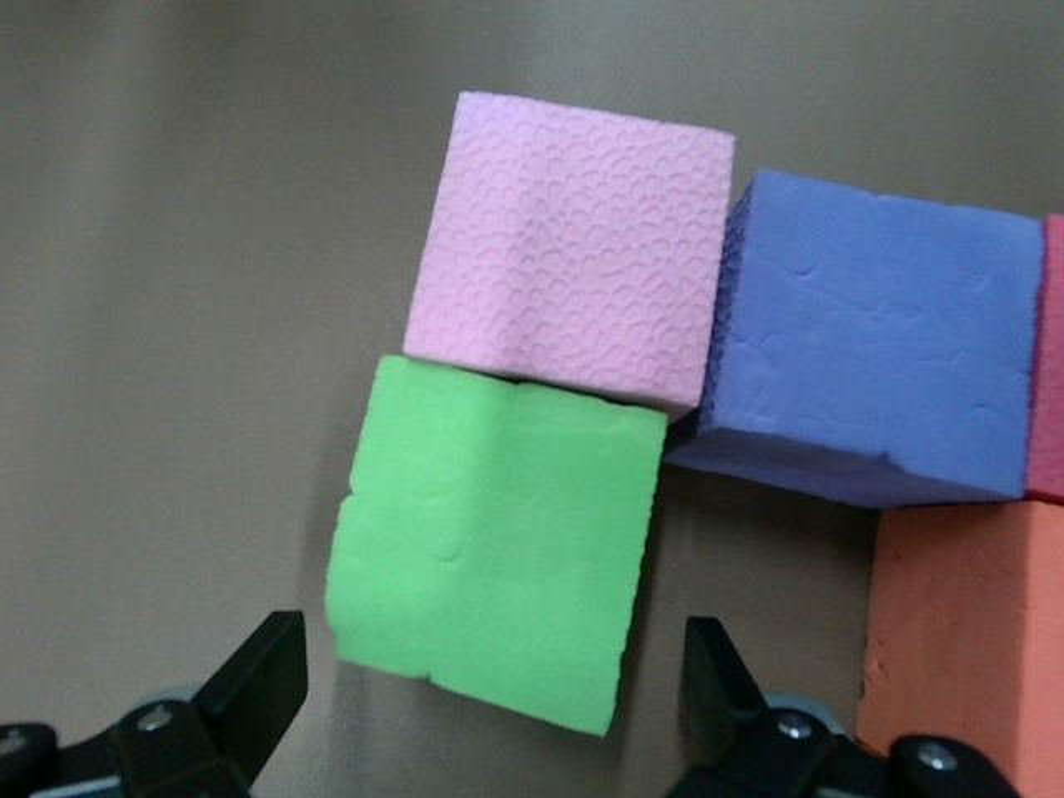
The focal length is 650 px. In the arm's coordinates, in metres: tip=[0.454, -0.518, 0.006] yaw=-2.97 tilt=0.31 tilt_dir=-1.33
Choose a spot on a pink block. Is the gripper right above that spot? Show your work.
Pink block: at (571, 265)
Going straight down, the gripper lands at: (496, 649)
Offset right in the image ≈ 0.020 m
Offset up in the image ≈ 0.081 m
Image right, in the arm's axes = (cos(yaw), sin(yaw)) = (cos(-2.97), sin(-2.97)) = (-0.985, -0.171)
Image up, in the arm's axes = (-sin(yaw), cos(yaw)) = (0.171, -0.985)
Move = offset right * image right + offset up * image up = 0.020 * (-0.985, -0.171) + 0.081 * (0.171, -0.985) = (-0.006, -0.083) m
Target = tip + move = (0.454, -0.518) + (-0.006, -0.083) = (0.448, -0.601) m
Distance to move = sqrt((-0.006)^2 + (-0.083)^2) = 0.083 m
Lined up (within 0.02 m)? 0.083 >= 0.02, so no
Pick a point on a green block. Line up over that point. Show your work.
Green block: at (489, 541)
Going straight down, the gripper lands at: (496, 649)
Offset right in the image ≈ 0.004 m
Offset up in the image ≈ 0.027 m
Image right, in the arm's axes = (cos(yaw), sin(yaw)) = (cos(-2.97), sin(-2.97)) = (-0.985, -0.171)
Image up, in the arm's axes = (-sin(yaw), cos(yaw)) = (0.171, -0.985)
Move = offset right * image right + offset up * image up = 0.004 * (-0.985, -0.171) + 0.027 * (0.171, -0.985) = (0.001, -0.027) m
Target = tip + move = (0.454, -0.518) + (0.001, -0.027) = (0.455, -0.545) m
Distance to move = sqrt(0.001^2 + (-0.027)^2) = 0.027 m
Lined up to begin with (within 0.02 m)? 0.027 >= 0.02, so no
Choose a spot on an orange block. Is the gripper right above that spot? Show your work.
Orange block: at (966, 610)
Going straight down, the gripper lands at: (496, 649)
Offset right in the image ≈ 0.102 m
Offset up in the image ≈ 0.011 m
Image right, in the arm's axes = (cos(yaw), sin(yaw)) = (cos(-2.97), sin(-2.97)) = (-0.985, -0.171)
Image up, in the arm's axes = (-sin(yaw), cos(yaw)) = (0.171, -0.985)
Move = offset right * image right + offset up * image up = 0.102 * (-0.985, -0.171) + 0.011 * (0.171, -0.985) = (-0.099, -0.028) m
Target = tip + move = (0.454, -0.518) + (-0.099, -0.028) = (0.355, -0.546) m
Distance to move = sqrt((-0.099)^2 + (-0.028)^2) = 0.103 m
Lined up (within 0.02 m)? 0.103 >= 0.02, so no
